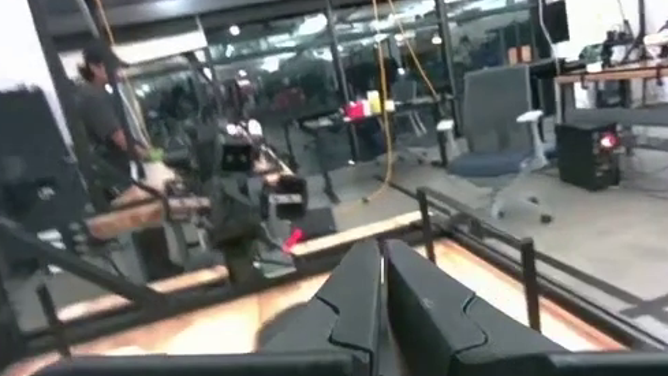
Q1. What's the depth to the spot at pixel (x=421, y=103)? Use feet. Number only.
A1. 15.8

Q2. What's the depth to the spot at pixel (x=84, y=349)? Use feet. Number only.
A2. 2.2

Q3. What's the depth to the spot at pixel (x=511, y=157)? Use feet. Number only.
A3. 9.6

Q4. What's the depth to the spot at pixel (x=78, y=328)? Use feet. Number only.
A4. 2.4

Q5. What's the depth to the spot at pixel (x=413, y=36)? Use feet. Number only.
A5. 16.1

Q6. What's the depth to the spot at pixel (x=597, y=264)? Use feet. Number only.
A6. 7.5

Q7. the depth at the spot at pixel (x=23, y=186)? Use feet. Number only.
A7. 5.7

